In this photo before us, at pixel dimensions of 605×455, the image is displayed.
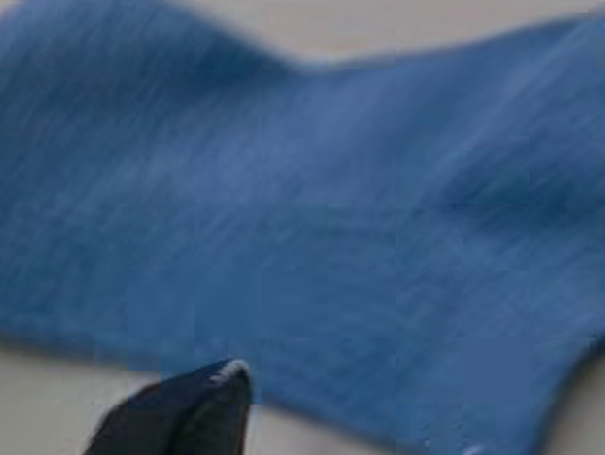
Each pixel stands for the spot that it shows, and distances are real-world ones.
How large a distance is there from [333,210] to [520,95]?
4.0 centimetres

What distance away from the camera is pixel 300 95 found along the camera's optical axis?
0.568ft

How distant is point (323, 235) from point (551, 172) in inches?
1.60

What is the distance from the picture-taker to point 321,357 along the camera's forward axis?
131 mm

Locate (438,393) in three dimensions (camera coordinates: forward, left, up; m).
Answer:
(0.123, -0.021, -0.025)

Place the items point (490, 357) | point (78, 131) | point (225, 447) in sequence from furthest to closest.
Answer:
point (78, 131), point (490, 357), point (225, 447)

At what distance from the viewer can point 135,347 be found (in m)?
0.146

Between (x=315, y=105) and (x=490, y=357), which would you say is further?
(x=315, y=105)

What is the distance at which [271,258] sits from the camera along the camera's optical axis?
0.479 ft

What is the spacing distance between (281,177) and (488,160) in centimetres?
4.0

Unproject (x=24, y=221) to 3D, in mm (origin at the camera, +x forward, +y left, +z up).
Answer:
(159, 51, 1)

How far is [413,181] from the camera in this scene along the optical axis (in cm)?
14.6

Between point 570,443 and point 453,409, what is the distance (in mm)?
18

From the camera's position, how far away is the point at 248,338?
13.7 centimetres

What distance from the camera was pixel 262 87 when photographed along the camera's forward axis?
0.576 feet

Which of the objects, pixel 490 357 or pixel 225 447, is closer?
pixel 225 447

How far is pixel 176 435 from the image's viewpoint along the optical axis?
0.249ft

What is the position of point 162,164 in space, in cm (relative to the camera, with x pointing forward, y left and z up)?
(16.6, 2.7, 1.2)

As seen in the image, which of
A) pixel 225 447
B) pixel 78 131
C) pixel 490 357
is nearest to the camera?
pixel 225 447

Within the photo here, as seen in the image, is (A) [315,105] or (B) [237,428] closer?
(B) [237,428]

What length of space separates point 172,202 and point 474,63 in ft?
0.208

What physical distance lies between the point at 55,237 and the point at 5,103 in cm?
2.7

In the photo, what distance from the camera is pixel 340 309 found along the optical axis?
0.135 meters
